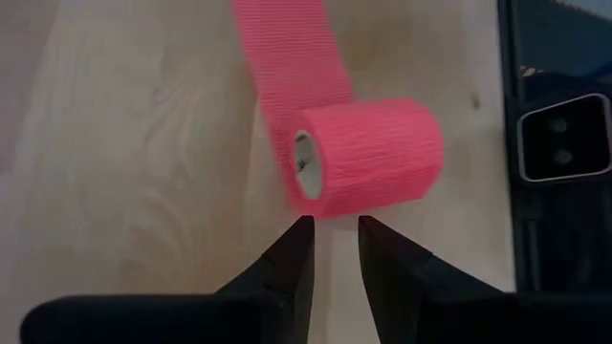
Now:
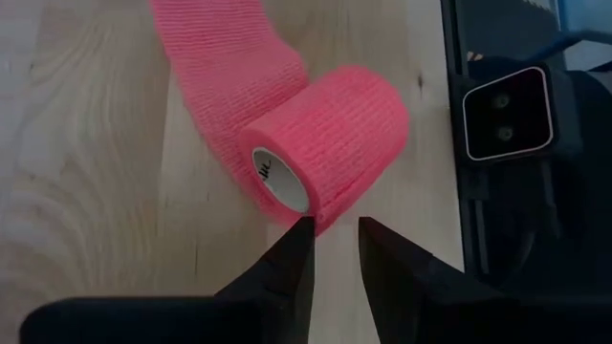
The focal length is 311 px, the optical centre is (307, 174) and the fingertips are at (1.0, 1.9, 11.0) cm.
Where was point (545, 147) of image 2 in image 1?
[605, 173]
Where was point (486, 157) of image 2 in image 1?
[542, 178]
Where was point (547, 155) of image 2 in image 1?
[606, 181]
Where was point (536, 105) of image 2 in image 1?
[597, 132]
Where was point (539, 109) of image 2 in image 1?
[599, 136]
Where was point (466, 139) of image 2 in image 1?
[521, 160]
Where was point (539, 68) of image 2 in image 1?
[602, 95]
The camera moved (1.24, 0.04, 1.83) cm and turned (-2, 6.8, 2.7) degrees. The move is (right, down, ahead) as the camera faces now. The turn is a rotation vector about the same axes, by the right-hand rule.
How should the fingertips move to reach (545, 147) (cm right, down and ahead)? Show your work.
In image 1: (605, 173)
Lens distortion: small
With the camera's turn undone = (605, 173) rotated by (2, -6.8, -2.7) degrees = (541, 151)
Shift in x = 541 - 545 = -4 px, too small to triangulate
Depth ≈ 14.4 cm
Right of the camera ≈ 11.2 cm
Down from the camera ≈ -1.3 cm
Offset = (right, down, depth) - fingertips = (11.2, -1.3, 14.4) - (1.0, 1.9, 11.0) = (10.2, -3.2, 3.4) cm
If I closed now, would that point be between the fingertips? no
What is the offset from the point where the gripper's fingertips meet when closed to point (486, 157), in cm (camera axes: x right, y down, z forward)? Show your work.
In image 1: (542, 178)
Lens distortion: small
With the camera's turn undone = (542, 178) rotated by (2, -6.8, -2.7) degrees = (488, 158)
Shift in x = 488 - 486 = 2 px, too small to triangulate
Depth ≈ 16.7 cm
Right of the camera = (x - centre x) · depth / focal length = (486 - 307) · 16.7 / 311 = 9.6 cm
Down from the camera = (y - centre y) · depth / focal length = (157 - 174) · 16.7 / 311 = -0.9 cm
Offset = (right, down, depth) - fingertips = (9.6, -0.9, 16.7) - (1.0, 1.9, 11.0) = (8.6, -2.8, 5.7) cm
If I closed now, would that point be between the fingertips? no
